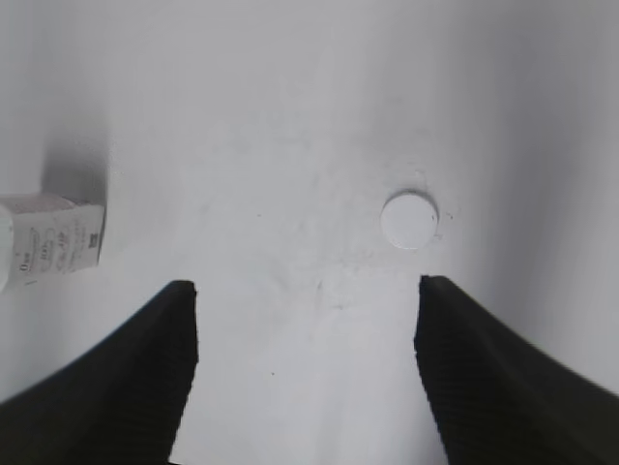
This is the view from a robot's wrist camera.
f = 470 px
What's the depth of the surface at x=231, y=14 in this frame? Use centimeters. Looks like 34.3 centimeters.
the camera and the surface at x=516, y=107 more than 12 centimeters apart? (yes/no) Yes.
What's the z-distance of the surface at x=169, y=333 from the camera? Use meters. Its depth is about 0.099 meters.
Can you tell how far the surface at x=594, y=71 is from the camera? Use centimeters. Estimated at 29.5 centimeters.
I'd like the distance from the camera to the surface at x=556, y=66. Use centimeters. Roughly 29.9 centimeters from the viewpoint.
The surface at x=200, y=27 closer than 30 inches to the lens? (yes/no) Yes.
